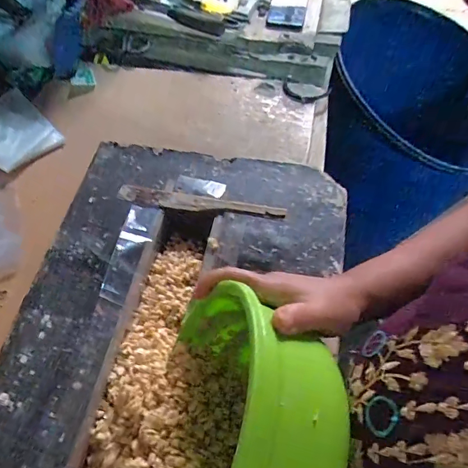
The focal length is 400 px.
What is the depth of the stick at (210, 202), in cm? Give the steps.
Opposite edges: (117, 192), (285, 217)
Actual size ~ 22.3 cm
Size in pixels = sqrt((285 - 117)**2 + (217 - 192)**2) = 170 px
Distance from the camera = focal length * actual size / size in pixels = 400 * 22.3 / 170 = 52.5 cm
